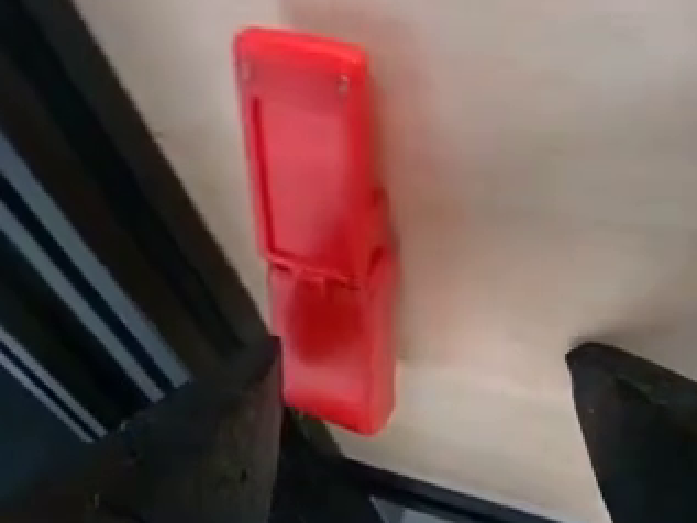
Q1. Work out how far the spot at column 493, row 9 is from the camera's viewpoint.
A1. approximately 7.1 cm

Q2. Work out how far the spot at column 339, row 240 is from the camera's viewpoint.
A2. approximately 9.3 cm

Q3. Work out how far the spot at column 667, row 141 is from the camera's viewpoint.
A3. approximately 7.5 cm

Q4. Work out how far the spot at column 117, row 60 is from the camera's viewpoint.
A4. approximately 10.4 cm

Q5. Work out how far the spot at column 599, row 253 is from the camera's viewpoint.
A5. approximately 9.4 cm

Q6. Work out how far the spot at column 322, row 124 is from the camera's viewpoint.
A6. approximately 8.2 cm

